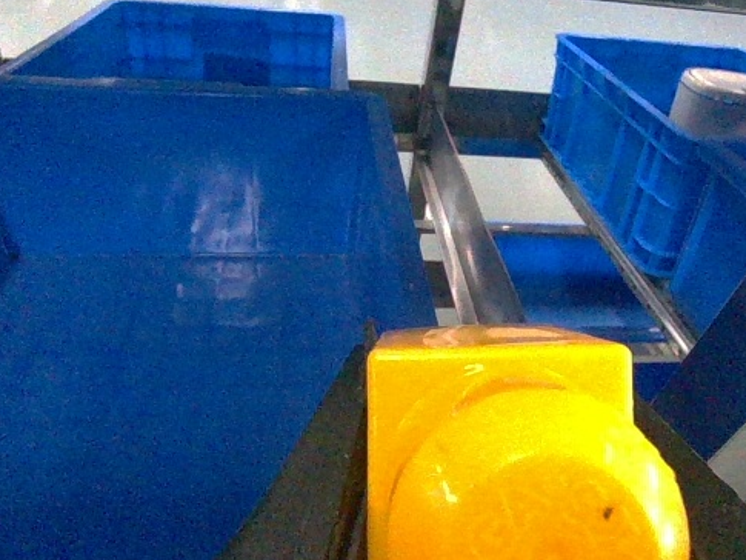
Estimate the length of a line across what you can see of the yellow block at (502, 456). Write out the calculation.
True span ≈ 3.0 cm
Edge pixels: (368, 456), (660, 456)
Apparent span = 660 − 368 = 292 px
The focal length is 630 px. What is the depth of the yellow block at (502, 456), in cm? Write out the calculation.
Distance from the camera = focal length × true span ÷ apparent span = 630 × 3.0 ÷ 292 = 6.5 cm
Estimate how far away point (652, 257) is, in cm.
67.6
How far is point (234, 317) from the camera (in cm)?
53.9
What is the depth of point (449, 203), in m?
0.811
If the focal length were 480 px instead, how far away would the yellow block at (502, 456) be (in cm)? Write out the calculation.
Distance from the camera = focal length × true span ÷ apparent span = 480 × 3.0 ÷ 292 = 4.9 cm
